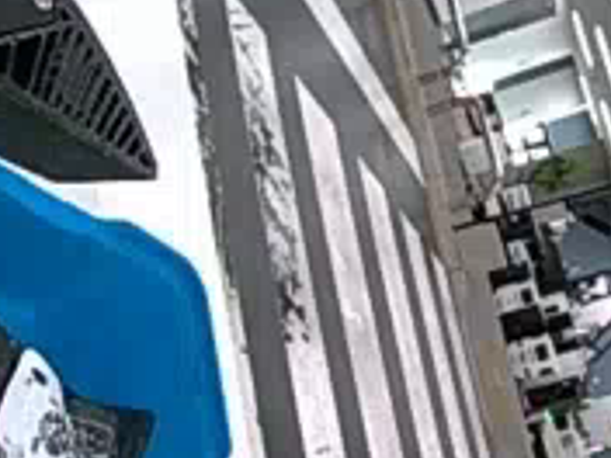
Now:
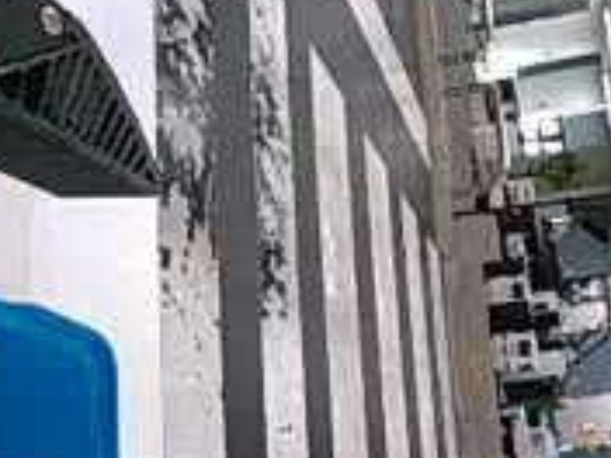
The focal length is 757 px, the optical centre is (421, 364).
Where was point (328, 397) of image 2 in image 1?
[359, 416]
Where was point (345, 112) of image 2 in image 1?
[337, 140]
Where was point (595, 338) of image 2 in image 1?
[609, 335]
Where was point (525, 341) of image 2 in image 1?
[542, 345]
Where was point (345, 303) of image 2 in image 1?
[363, 323]
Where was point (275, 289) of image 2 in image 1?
[295, 313]
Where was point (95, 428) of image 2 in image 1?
[195, 355]
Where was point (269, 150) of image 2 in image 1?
[270, 179]
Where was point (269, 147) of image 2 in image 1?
[270, 175]
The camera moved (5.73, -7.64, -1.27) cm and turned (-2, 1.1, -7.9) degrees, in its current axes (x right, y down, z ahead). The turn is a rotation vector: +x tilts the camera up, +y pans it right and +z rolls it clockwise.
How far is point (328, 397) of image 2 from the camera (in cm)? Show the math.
In image 1: (359, 416)
Lens distortion: small
Corrected for the turn = (359, 416) rotated by (2, -1.1, 7.9) degrees = (340, 380)
Disparity in y = 380 - 397 = -17 px
Pixels from centre = 380 - 364 = 16 px
Depth = (focal length · move down - pixels from centre · move ahead) / disparity = (757 · (-7.64) - 16 · (-1.27)) / (-17) = (-5783.48 - (-20.32)) / (-17) = -5763.16 / (-17) = 339.0 cm
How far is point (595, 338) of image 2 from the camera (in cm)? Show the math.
In image 1: (609, 335)
Lens distortion: small
Corrected for the turn = (609, 335) rotated by (2, -1.1, 7.9) degrees = (598, 334)
Disparity in y = 334 - 338 = -4 px, too small to triangulate
Depth by eye ≈ 882.6 cm
